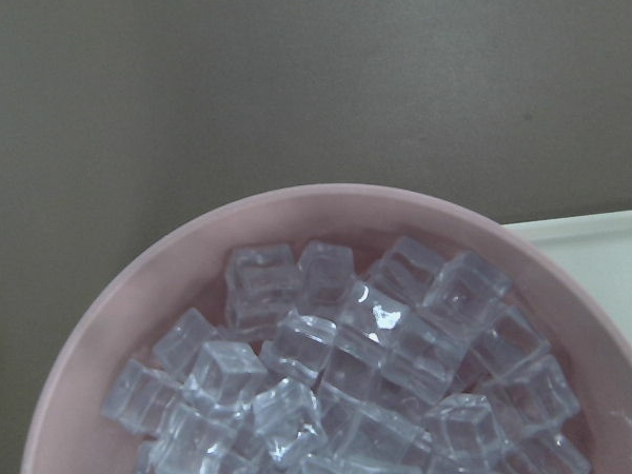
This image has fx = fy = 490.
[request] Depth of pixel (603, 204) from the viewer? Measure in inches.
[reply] 9.5 inches
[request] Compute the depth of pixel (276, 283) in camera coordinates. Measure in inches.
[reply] 7.6 inches
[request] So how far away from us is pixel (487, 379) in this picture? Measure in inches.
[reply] 7.0 inches
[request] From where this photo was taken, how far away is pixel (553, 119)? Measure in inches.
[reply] 9.9 inches
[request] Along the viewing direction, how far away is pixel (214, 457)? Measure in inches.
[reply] 7.3 inches
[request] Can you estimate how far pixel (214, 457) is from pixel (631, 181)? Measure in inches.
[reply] 9.1 inches
